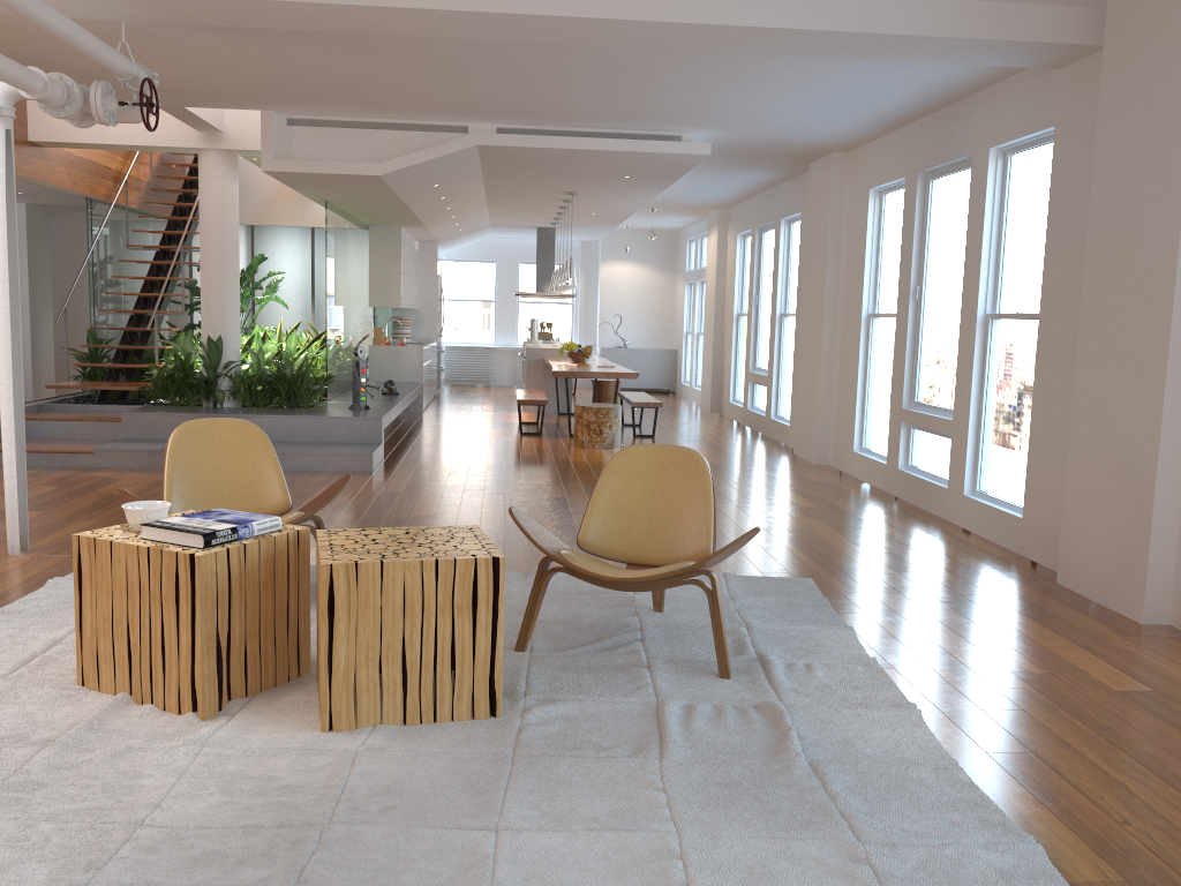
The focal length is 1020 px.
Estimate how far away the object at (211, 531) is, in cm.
331.7
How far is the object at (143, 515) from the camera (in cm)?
337.8
